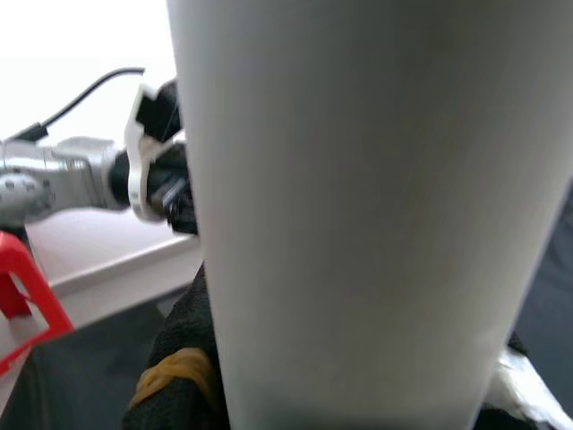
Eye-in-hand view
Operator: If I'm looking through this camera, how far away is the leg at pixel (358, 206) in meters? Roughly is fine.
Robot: around 0.05 m
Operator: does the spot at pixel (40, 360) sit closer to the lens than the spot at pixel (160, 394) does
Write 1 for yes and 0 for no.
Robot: 0
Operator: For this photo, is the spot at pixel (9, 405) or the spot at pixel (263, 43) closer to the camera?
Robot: the spot at pixel (263, 43)
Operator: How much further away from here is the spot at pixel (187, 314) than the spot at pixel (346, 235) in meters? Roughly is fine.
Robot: around 0.02 m
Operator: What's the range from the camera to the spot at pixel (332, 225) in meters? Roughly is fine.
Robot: around 0.05 m
